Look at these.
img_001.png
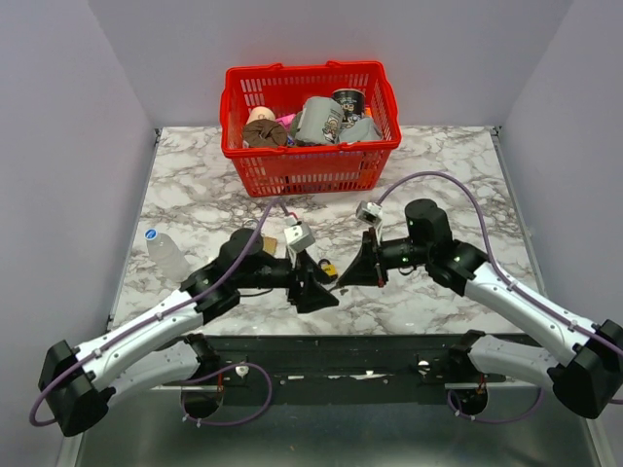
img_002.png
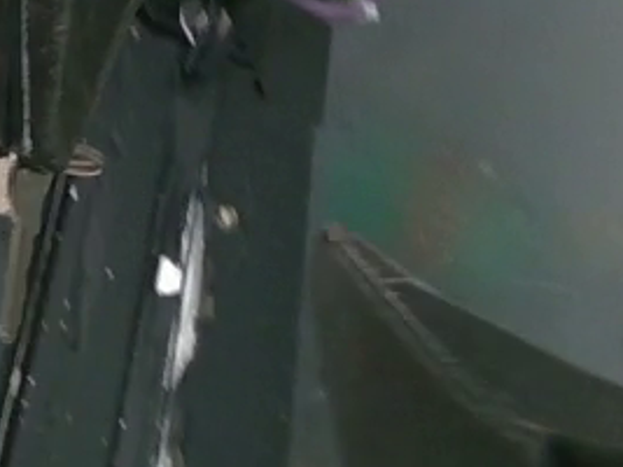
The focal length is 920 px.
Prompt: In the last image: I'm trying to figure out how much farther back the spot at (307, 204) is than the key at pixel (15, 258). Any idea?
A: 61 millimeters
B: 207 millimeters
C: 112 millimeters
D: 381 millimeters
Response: C

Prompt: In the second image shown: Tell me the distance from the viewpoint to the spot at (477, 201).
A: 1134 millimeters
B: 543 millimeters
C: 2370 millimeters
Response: B

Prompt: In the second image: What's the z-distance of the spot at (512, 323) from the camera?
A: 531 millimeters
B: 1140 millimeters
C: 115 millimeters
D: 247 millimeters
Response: A

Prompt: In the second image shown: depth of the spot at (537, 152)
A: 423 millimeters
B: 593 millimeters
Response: B

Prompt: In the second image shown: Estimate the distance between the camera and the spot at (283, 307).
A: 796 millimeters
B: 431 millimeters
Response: B

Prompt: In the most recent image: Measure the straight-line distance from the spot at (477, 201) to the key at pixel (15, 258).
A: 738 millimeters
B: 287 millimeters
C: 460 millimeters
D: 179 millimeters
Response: B

